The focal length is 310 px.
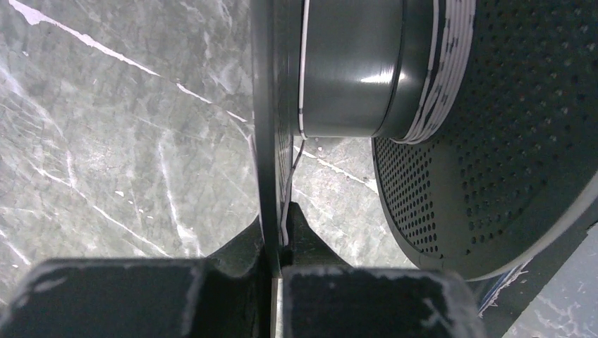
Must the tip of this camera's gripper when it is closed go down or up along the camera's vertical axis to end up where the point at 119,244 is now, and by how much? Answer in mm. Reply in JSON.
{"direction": "down", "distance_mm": 46}

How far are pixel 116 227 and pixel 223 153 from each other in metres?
0.113

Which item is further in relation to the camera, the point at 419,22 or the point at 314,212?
the point at 314,212

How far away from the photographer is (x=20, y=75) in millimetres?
212

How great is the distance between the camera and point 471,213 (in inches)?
4.16

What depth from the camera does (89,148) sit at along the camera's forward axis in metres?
0.234

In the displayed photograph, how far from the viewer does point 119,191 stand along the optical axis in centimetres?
24.7

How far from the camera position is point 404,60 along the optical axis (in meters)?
0.117

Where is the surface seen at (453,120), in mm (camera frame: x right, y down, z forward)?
(60, -19, 117)

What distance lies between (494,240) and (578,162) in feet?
0.108

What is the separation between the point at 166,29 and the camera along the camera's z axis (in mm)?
217

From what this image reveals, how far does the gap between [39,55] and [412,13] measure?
0.800 ft

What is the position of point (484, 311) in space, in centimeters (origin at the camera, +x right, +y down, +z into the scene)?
(21.1, 16.0, 34.3)

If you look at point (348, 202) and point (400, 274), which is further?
point (348, 202)

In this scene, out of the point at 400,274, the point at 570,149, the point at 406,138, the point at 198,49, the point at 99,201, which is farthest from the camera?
the point at 99,201

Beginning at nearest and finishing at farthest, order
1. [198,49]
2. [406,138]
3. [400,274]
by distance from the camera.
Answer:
[400,274], [406,138], [198,49]

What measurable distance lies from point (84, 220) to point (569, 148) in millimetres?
304

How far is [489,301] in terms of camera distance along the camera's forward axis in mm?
339

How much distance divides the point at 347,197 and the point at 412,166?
137 mm

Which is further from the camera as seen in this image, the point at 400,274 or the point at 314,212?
the point at 314,212

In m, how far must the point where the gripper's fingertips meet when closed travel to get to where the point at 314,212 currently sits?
0.132

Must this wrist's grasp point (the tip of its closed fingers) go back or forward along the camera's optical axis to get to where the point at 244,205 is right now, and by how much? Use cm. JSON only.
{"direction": "forward", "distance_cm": 11.8}

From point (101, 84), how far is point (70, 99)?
0.083 feet

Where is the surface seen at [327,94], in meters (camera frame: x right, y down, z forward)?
(0.012, -0.030, 0.120)

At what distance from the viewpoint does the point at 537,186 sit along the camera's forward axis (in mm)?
80

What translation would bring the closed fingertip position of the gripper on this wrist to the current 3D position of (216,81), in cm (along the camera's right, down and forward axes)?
(-5.7, -8.6, 8.3)

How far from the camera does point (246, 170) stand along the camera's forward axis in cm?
25.7
